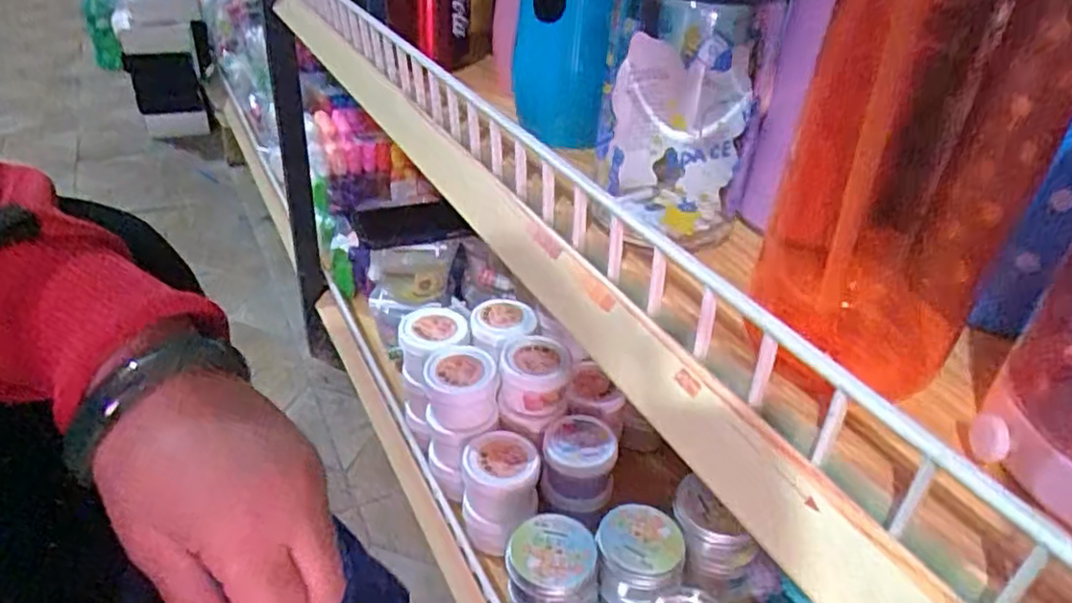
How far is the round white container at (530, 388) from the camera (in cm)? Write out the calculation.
Endpoints: (534, 335), (534, 441)
True size ≈ 10.1 cm
Apparent size = 441 − 335 = 106 px
Focal length ≈ 700 px
Depth = focal length × true size / apparent size = 700 × 10.1 / 106 = 66.7 cm
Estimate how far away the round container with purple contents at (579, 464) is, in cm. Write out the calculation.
Endpoints: (579, 414), (579, 514)
True size ≈ 9.2 cm
Apparent size = 514 − 414 = 100 px
Depth = focal length × true size / apparent size = 700 × 9.2 / 100 = 64.4 cm
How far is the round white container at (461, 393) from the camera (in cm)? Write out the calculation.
Endpoints: (461, 345), (461, 431)
True size ≈ 7.9 cm
Apparent size = 431 − 345 = 86 px
Depth = focal length × true size / apparent size = 700 × 7.9 / 86 = 64.3 cm
